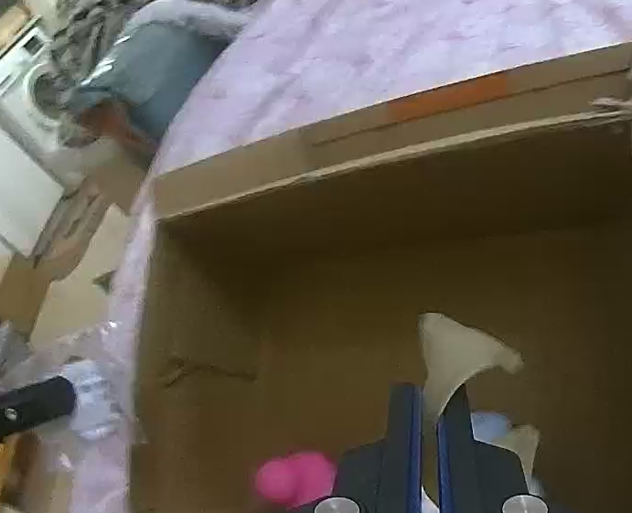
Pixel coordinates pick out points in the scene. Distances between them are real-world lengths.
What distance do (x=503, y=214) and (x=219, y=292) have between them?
0.653 feet

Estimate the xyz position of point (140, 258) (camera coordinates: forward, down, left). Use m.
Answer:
(0.565, 0.002, 0.183)

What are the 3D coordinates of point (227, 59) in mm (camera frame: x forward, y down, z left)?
(717, -259, 126)

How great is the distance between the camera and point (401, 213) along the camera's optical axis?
0.300 meters

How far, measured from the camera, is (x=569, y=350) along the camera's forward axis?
26.9 cm

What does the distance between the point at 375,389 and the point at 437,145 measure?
0.167 meters

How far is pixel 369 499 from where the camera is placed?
3.41 inches

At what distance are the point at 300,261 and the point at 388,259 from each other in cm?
7.0

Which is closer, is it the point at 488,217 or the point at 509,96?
the point at 488,217

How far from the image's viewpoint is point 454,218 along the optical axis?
295 millimetres

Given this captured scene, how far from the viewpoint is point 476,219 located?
29.4 centimetres

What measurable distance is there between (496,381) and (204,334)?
0.191 m

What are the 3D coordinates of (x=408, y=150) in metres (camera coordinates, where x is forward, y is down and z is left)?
(0.239, -0.046, -0.039)

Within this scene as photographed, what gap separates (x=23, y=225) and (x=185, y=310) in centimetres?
267.7

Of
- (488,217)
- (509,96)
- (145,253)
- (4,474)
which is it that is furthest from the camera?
(4,474)

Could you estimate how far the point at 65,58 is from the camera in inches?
39.80

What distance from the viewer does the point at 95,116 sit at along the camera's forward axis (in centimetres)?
63.5

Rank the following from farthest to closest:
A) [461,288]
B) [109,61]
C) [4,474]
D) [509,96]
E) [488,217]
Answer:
1. [4,474]
2. [109,61]
3. [509,96]
4. [461,288]
5. [488,217]

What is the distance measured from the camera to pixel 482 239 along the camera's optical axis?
1.047 ft

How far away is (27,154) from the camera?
2.706 meters

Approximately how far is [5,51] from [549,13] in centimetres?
298.4

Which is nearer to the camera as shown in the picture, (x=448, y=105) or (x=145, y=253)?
(x=448, y=105)

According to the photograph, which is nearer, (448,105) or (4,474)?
(448,105)
